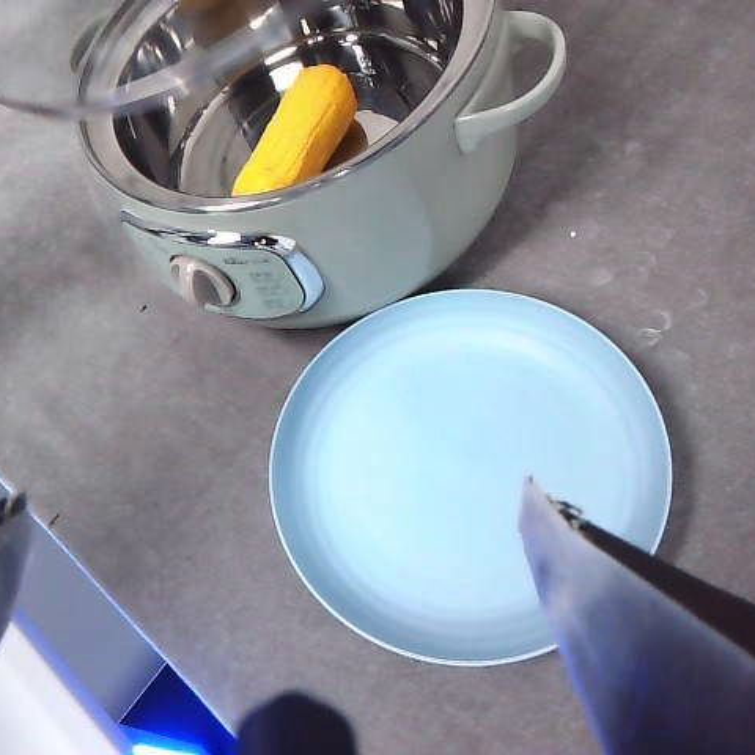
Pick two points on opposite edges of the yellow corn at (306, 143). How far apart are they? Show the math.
Actual span ≈ 3.9 cm
Opposite edges: (270, 122), (328, 156)
Span in the image = √((328 − 270)² + (156 − 122)²) = 67 px
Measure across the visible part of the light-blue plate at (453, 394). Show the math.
Actual span ≈ 20.0 cm
Opposite edges: (326, 606), (604, 337)
Span in the image = √((604 − 326)² + (606 − 337)²) = 387 px
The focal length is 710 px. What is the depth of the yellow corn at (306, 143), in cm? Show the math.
Depth = focal length × actual span / span in the image = 710 × 3.9 / 67 = 41.3 cm
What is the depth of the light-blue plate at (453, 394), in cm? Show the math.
Depth = focal length × actual span / span in the image = 710 × 20.0 / 387 = 36.7 cm
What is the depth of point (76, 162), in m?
0.606
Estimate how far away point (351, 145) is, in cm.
43.8
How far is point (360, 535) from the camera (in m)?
0.382
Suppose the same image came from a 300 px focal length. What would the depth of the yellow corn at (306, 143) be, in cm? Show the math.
Depth = focal length × actual span / span in the image = 300 × 3.9 / 67 = 17.5 cm
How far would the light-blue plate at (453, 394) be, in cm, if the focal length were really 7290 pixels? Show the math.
Depth = focal length × actual span / span in the image = 7290 × 20.0 / 387 = 376.7 cm
